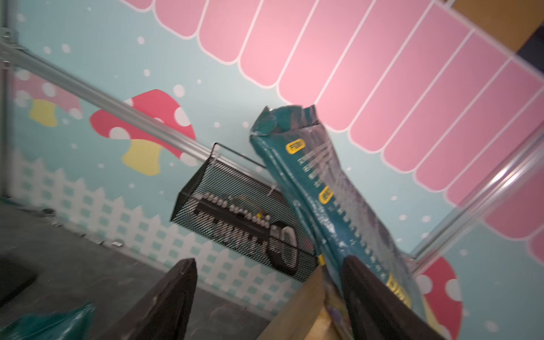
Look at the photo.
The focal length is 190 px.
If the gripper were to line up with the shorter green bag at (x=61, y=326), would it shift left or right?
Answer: left
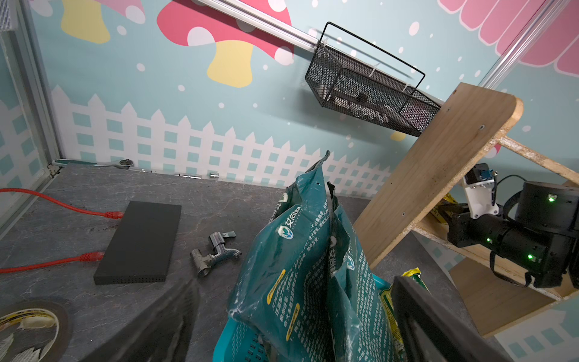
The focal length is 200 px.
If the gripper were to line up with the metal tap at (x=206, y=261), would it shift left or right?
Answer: left
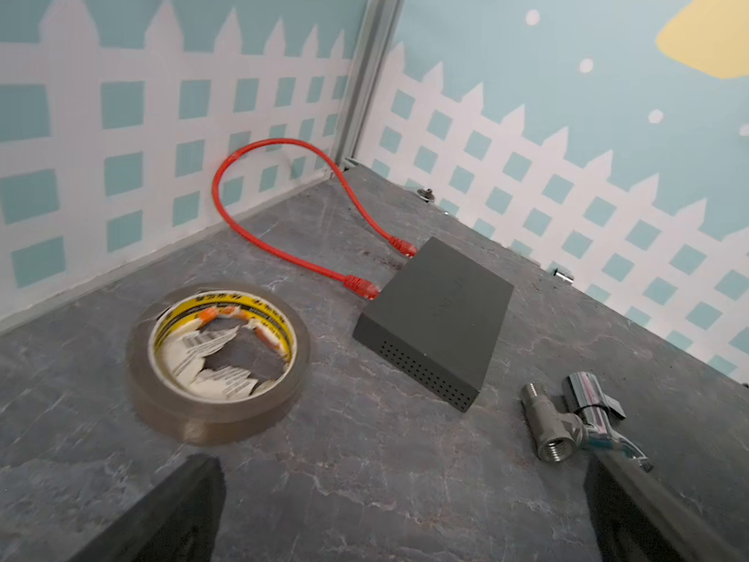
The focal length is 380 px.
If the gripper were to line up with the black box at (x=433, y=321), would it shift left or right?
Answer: right
